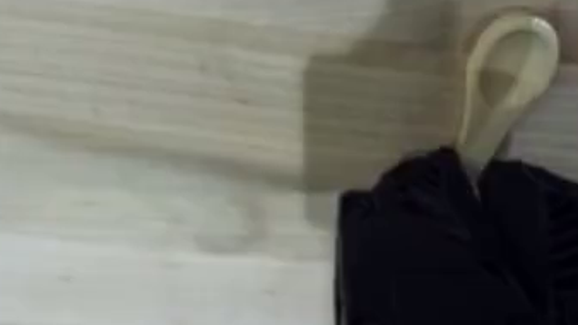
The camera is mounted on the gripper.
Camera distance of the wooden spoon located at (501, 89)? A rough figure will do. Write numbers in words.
twenty centimetres

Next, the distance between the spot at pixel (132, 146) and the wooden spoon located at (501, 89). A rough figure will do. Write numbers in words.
twelve centimetres

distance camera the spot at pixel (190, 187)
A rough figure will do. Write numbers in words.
twenty-one centimetres

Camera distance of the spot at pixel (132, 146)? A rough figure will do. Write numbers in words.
twenty-one centimetres

